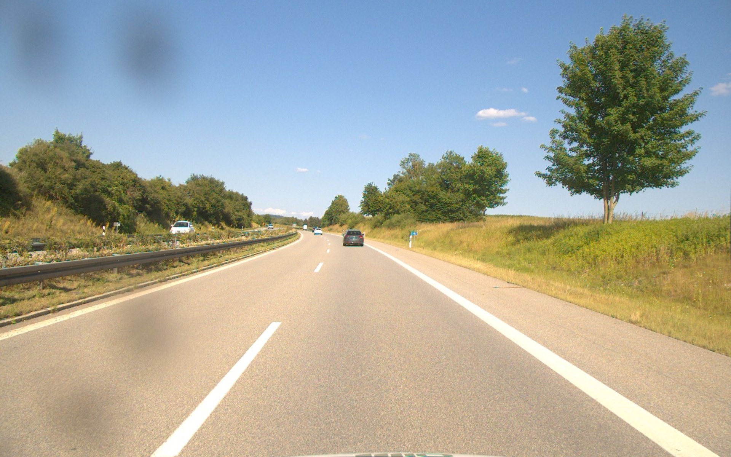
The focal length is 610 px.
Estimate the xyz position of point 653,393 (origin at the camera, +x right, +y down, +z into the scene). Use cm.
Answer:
(271, 154, 591)

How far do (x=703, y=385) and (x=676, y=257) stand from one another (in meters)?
14.4

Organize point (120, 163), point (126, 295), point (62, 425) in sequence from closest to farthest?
point (62, 425), point (126, 295), point (120, 163)

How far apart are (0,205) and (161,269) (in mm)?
30836

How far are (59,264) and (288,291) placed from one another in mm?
5191

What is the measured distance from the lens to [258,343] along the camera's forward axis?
8.31 metres

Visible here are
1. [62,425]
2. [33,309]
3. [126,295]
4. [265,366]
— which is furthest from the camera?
[126,295]

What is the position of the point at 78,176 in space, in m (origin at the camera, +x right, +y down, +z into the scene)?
(-26.65, -4.23, 55.92)

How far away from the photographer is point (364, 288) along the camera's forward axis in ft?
53.9

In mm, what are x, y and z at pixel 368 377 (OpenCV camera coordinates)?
(-32, 1529, 6452)

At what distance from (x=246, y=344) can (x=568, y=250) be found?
22014mm

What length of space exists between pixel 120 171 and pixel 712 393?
76.7m

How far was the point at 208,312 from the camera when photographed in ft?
37.5

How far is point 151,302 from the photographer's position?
42.4 feet

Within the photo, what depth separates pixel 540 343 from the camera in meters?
8.46

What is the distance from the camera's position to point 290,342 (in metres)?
8.54

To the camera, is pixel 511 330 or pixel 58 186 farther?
pixel 58 186

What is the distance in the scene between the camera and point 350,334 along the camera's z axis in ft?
30.0

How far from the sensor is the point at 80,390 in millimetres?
5970

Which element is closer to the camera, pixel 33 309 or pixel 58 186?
pixel 33 309

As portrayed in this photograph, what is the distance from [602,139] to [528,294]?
54.6ft

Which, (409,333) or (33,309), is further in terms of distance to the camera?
(33,309)

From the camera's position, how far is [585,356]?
24.9 feet
